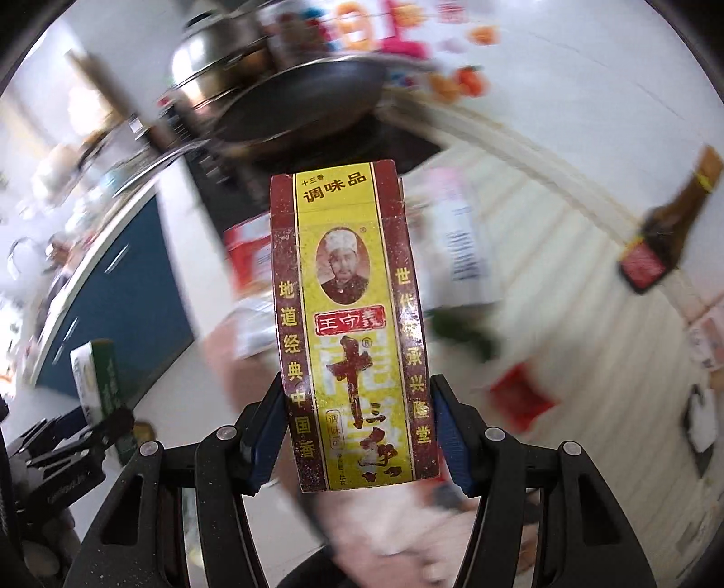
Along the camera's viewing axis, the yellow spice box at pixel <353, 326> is 3.9 in out.
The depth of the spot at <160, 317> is 42.2 in.
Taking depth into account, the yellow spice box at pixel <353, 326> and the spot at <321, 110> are 17.6 in apart.
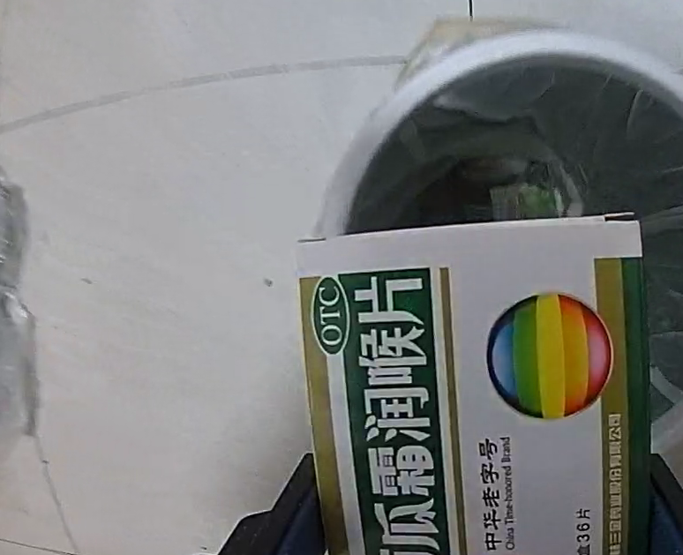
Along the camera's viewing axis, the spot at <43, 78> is 21.9 in out.
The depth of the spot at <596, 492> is 3.3 in.
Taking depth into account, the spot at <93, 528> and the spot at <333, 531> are 28.0 in apart.
